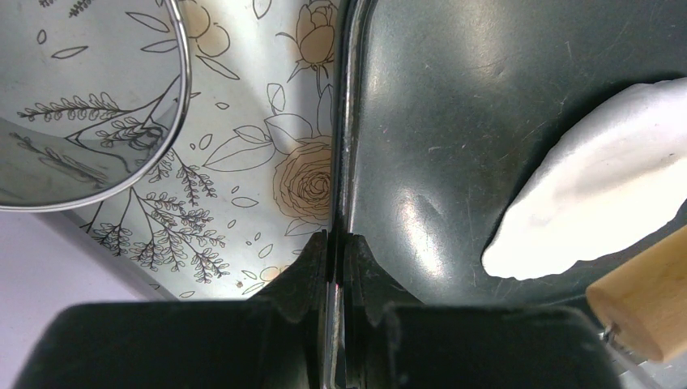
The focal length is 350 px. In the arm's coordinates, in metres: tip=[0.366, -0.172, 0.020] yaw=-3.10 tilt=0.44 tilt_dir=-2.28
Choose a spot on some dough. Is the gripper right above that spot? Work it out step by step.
Dough: pixel (602, 194)
Where the gripper would land: (333, 229)
Offset right in the picture ~ 0.148 m
Offset up in the picture ~ -0.002 m
Picture right, in the arm's axes = (cos(yaw), sin(yaw)) = (cos(-3.10), sin(-3.10)) = (-0.999, -0.042)
Picture up, in the arm's axes = (-sin(yaw), cos(yaw)) = (0.042, -0.999)
Move = offset right * picture right + offset up * picture up = 0.148 * (-0.999, -0.042) + (-0.002) * (0.042, -0.999) = (-0.148, -0.004) m
New position = tip + move = (0.366, -0.172) + (-0.148, -0.004) = (0.218, -0.176) m
Length of the move = sqrt((-0.148)**2 + (-0.004)**2) = 0.148 m
Lined up (within 0.02 m)? 0.148 >= 0.02, so no
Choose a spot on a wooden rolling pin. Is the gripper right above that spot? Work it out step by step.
Wooden rolling pin: pixel (637, 296)
Where the gripper would land: (333, 229)
Offset right in the picture ~ 0.125 m
Offset up in the picture ~ -0.023 m
Picture right, in the arm's axes = (cos(yaw), sin(yaw)) = (cos(-3.10), sin(-3.10)) = (-0.999, -0.042)
Picture up, in the arm's axes = (-sin(yaw), cos(yaw)) = (0.042, -0.999)
Move = offset right * picture right + offset up * picture up = 0.125 * (-0.999, -0.042) + (-0.023) * (0.042, -0.999) = (-0.126, 0.018) m
New position = tip + move = (0.366, -0.172) + (-0.126, 0.018) = (0.240, -0.154) m
Length of the move = sqrt((-0.126)**2 + 0.018**2) = 0.127 m
Lined up (within 0.02 m)? 0.127 >= 0.02, so no
